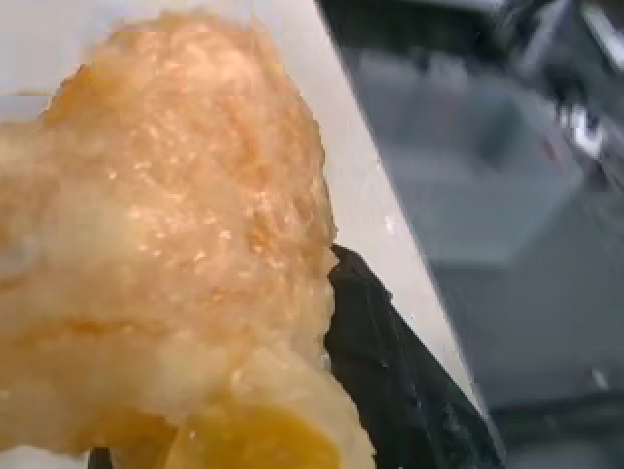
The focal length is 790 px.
the orange segment at (110, 280) z-depth (cm) ... 5.6
pixel (302, 264) distance from lens (cm) ... 6.8
pixel (302, 230) distance from lens (cm) ... 6.9
viewer distance to pixel (60, 124) (cm) ... 6.4
pixel (347, 350) z distance from camera (cm) ... 7.4
pixel (6, 164) observed depth (cm) ... 6.0
